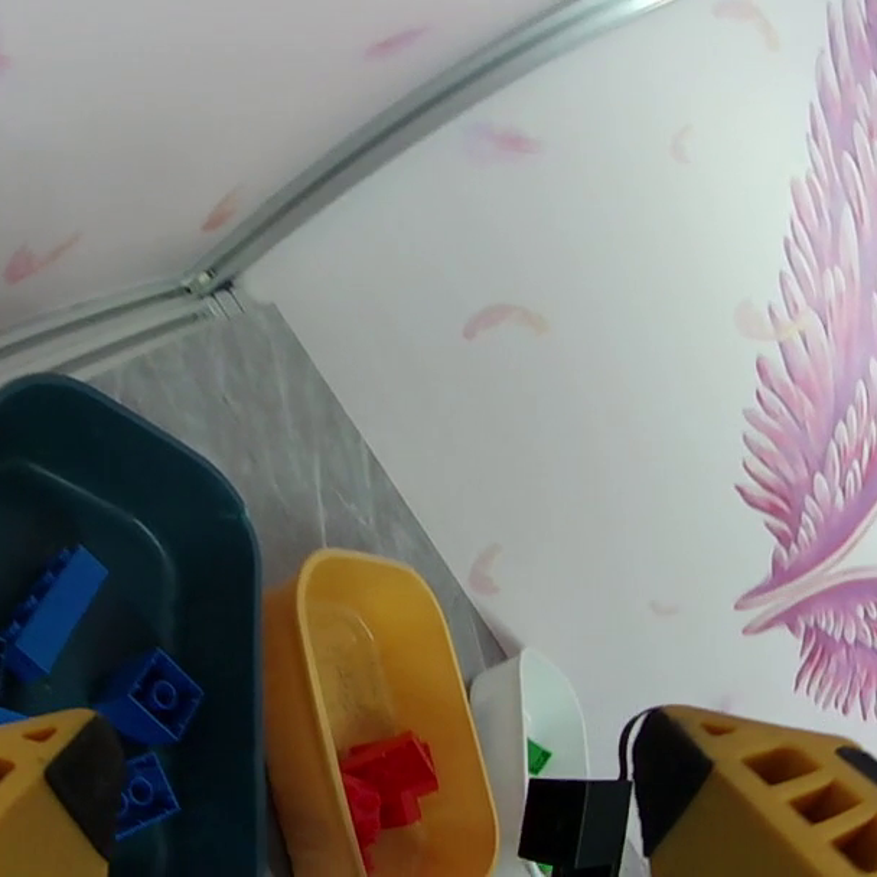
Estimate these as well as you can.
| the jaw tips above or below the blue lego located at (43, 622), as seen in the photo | below |
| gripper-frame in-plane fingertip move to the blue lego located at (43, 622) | 14.4 centimeters to the left, then 7.9 centimeters down |
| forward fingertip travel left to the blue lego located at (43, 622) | 10.4 centimeters |
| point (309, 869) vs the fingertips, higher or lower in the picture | lower |
